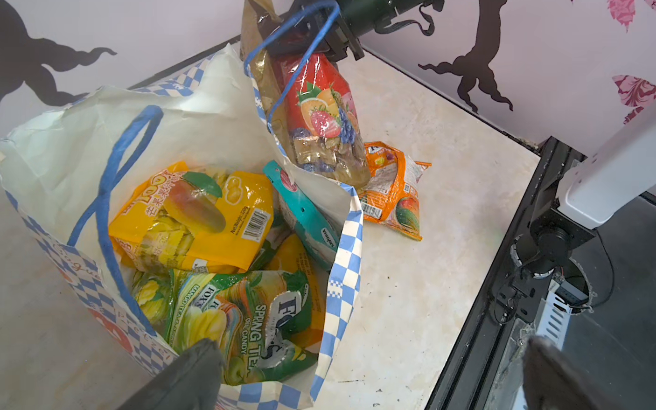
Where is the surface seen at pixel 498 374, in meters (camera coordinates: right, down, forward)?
(0.229, 0.211, 0.410)

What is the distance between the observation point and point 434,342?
431 millimetres

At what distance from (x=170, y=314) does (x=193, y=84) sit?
22.3 centimetres

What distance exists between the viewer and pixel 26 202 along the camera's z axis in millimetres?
244

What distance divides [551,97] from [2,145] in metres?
0.787

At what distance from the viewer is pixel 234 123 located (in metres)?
0.401

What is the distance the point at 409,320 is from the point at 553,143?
50.3 cm

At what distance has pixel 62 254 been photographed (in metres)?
0.227

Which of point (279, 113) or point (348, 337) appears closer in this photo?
point (279, 113)

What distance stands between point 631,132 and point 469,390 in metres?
0.340

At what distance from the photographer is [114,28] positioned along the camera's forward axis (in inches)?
23.70

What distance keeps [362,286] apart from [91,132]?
1.147ft

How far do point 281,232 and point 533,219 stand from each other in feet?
1.162

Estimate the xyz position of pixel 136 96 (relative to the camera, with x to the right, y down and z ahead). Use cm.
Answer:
(-16.8, -9.1, 29.6)

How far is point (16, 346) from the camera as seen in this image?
16.66 inches

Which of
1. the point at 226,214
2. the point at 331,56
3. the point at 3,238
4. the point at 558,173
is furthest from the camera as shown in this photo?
the point at 558,173

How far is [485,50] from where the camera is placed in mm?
621

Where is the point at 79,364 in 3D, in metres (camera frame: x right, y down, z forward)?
(-0.280, 0.168, 0.416)

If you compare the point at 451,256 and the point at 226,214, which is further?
the point at 451,256

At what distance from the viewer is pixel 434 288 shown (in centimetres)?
46.7

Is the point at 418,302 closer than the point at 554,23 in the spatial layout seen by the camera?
Yes

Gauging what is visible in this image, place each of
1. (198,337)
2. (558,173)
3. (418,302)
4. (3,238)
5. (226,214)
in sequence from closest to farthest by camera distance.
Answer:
(198,337), (226,214), (418,302), (3,238), (558,173)

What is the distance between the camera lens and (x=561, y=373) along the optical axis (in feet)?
0.240
